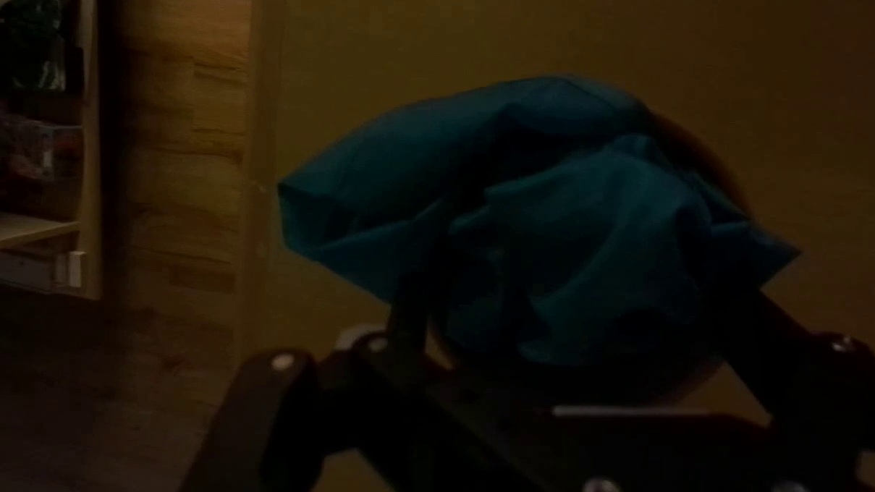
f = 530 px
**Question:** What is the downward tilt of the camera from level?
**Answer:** ~73 deg.

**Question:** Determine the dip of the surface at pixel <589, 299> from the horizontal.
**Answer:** ~15 deg.

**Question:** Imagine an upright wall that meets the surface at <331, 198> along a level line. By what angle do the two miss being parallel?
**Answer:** ~65 deg.

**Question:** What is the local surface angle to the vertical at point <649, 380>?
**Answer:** ~82 deg.

